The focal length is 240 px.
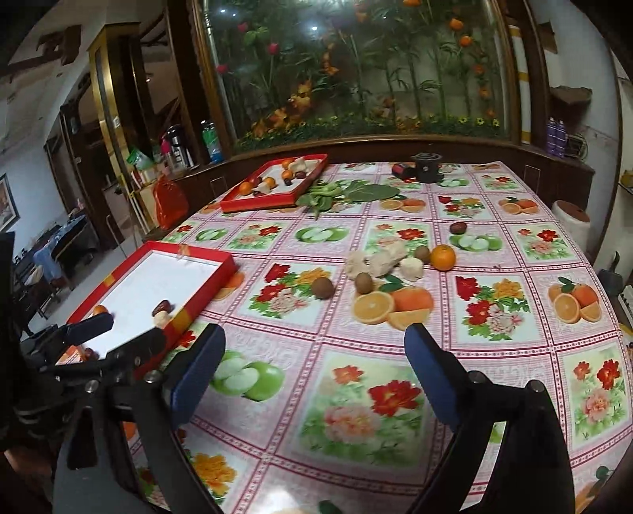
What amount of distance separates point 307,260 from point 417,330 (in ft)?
0.805

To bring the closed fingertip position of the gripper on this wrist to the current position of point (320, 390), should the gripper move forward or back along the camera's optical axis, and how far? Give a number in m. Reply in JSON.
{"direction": "forward", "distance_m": 0.055}

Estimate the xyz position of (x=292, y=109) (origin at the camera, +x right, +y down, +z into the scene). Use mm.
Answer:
(-120, -876, 1212)

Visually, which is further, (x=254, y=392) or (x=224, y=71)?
(x=224, y=71)

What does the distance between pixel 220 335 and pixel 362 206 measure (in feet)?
1.266

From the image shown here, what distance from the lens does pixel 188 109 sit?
1.285 metres

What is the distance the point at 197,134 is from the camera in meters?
1.389

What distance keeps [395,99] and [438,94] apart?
26.1 cm

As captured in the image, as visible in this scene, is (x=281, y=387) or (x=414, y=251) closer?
(x=281, y=387)

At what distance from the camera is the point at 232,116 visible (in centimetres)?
135.2

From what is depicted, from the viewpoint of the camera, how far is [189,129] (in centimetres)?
137.5

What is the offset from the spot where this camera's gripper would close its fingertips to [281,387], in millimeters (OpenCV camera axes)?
(-29, 75, 63)

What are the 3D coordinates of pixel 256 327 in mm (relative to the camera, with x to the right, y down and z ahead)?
(-63, 73, 256)

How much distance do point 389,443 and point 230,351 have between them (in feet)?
0.584

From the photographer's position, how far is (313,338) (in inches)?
9.10

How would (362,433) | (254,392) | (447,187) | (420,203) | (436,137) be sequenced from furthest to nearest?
(436,137) > (447,187) > (420,203) > (254,392) > (362,433)

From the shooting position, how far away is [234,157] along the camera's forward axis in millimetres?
1444

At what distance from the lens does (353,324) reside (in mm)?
238

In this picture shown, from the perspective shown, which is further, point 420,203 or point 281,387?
point 420,203

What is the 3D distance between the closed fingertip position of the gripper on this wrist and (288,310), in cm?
14.3

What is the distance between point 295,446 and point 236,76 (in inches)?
68.24

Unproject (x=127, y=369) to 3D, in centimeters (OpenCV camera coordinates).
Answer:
(-10.3, 6.0, 9.6)

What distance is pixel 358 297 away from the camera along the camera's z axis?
10.47 inches

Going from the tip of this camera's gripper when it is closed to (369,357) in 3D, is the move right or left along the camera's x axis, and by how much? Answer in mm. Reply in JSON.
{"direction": "right", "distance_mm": 49}

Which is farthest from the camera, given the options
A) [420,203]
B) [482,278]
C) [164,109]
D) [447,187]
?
[164,109]

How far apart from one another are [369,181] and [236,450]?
57.1 centimetres

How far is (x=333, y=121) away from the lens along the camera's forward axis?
1.246m
